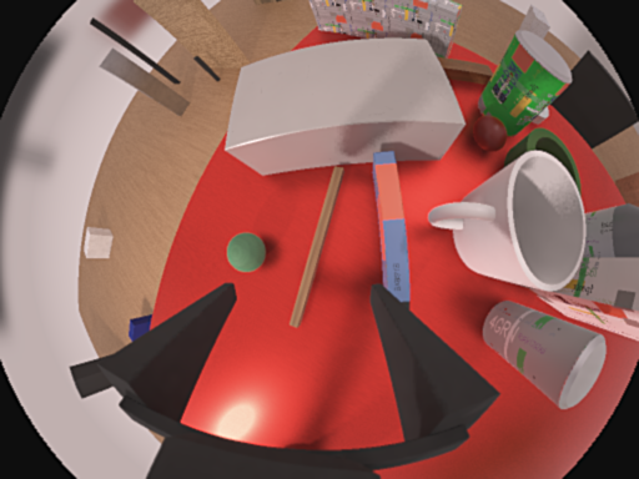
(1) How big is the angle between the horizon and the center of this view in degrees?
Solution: 76
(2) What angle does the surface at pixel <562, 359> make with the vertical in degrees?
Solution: 0
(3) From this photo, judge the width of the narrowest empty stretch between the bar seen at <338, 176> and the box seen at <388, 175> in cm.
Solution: 2.9
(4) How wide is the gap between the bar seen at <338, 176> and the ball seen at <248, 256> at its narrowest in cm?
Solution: 4.2
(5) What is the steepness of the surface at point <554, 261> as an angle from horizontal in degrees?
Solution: 89
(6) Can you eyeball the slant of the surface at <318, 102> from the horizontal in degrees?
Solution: 0
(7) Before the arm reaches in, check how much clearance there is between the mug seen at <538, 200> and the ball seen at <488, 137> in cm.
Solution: 3.7
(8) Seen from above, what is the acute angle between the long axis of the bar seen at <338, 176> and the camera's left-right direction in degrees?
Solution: 74
